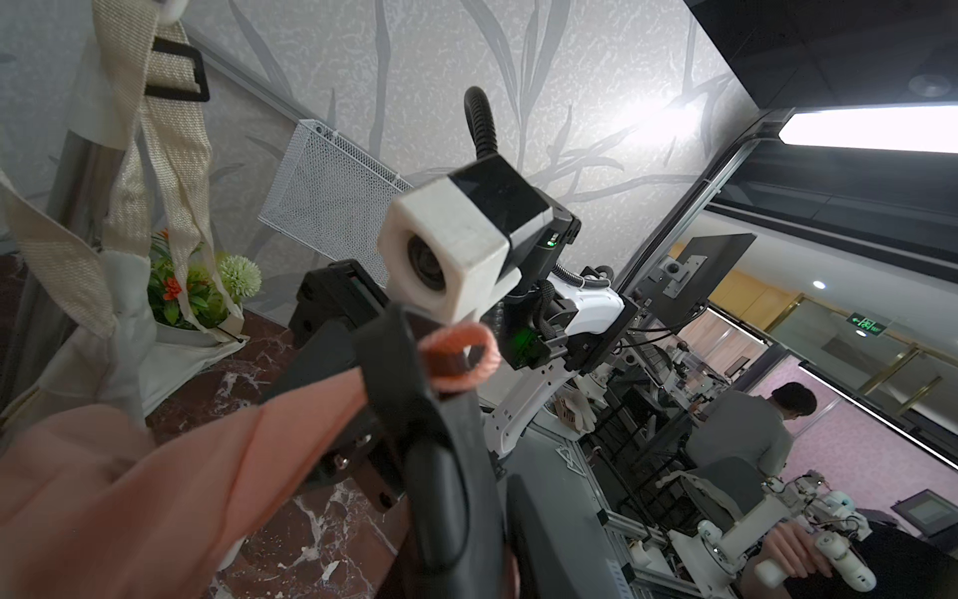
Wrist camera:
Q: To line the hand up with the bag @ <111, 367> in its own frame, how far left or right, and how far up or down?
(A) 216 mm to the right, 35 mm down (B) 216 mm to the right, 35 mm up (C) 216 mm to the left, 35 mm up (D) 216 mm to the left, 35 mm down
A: D
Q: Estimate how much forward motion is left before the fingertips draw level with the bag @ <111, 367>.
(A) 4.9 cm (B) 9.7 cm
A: B
